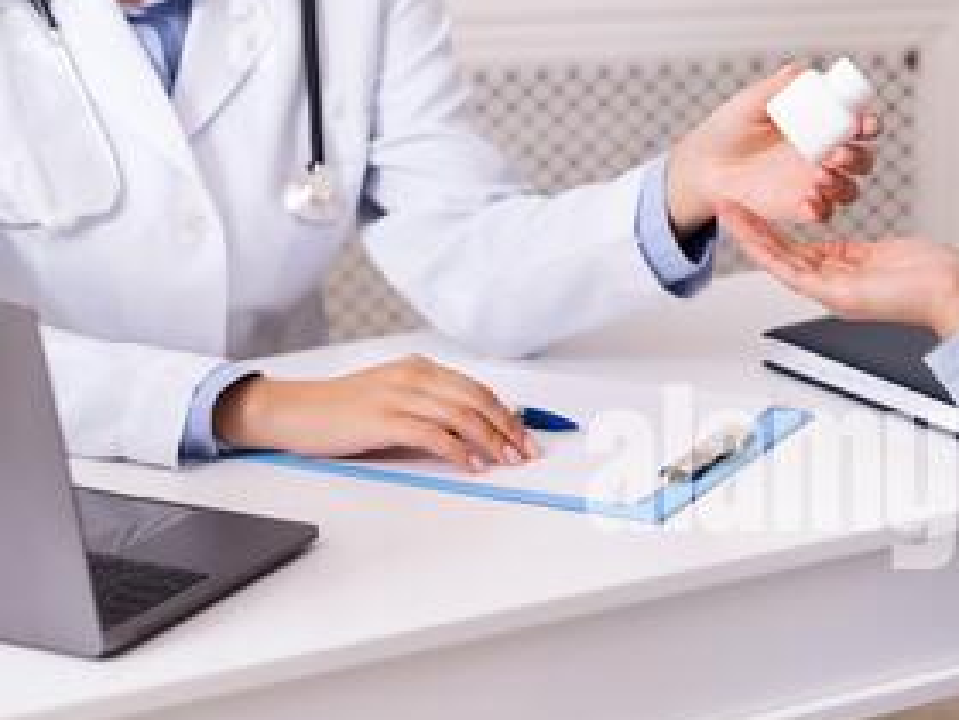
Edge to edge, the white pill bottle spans 5 centimetres.
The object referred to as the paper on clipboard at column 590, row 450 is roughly 32 centimetres long.
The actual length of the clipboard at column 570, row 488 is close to 33 centimetres.
